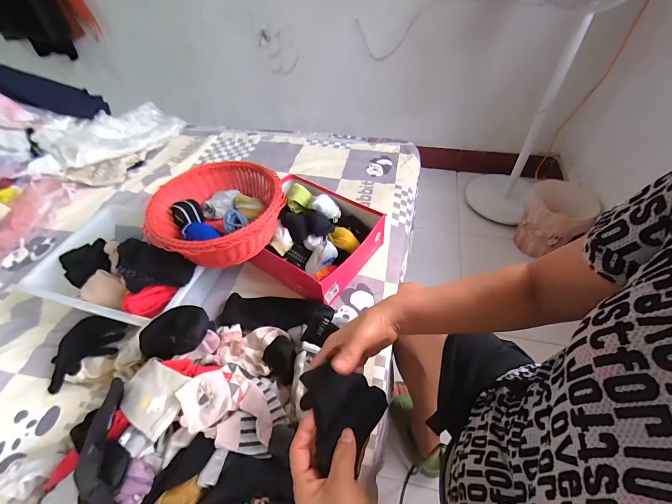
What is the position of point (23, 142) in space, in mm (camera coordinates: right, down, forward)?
(-980, -344, 996)

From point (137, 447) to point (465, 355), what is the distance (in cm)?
53.5

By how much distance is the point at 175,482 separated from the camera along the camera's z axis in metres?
0.442

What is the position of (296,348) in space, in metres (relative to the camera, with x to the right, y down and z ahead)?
(-0.077, 0.189, 0.621)

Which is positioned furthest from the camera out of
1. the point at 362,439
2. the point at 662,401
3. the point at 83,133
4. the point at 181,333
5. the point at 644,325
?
the point at 83,133

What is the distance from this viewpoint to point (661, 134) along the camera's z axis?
1.117m

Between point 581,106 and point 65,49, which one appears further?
point 65,49

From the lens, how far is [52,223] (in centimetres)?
92.7

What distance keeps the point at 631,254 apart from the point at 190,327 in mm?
567

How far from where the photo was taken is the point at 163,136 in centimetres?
117.3

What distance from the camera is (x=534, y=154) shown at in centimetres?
150.8

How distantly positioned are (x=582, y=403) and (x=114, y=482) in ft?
1.762

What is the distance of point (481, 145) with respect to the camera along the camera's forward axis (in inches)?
68.12

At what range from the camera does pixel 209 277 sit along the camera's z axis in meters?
0.698

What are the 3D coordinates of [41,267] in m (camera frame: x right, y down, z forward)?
(-0.642, 0.033, 0.692)

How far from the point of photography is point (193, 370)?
0.523 metres

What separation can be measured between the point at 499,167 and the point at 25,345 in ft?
6.304

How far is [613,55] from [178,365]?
165.5 centimetres

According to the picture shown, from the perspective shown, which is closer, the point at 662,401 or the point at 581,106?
the point at 662,401

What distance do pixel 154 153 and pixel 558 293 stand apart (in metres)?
1.342

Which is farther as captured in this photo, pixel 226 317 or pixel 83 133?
pixel 83 133

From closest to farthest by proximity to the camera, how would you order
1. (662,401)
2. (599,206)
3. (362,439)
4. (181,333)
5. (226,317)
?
1. (662,401)
2. (362,439)
3. (181,333)
4. (226,317)
5. (599,206)

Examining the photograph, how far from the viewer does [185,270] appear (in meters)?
0.660
